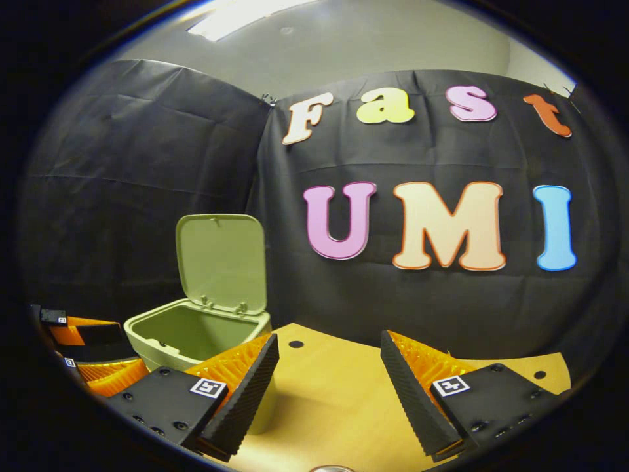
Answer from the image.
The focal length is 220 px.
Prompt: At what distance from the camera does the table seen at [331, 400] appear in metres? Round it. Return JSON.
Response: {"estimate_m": 0.35}

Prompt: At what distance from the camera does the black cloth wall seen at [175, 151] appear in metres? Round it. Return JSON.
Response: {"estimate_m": 0.87}

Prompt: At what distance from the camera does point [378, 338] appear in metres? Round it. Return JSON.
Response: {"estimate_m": 0.62}

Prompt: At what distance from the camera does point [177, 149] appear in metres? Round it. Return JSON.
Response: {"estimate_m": 0.87}

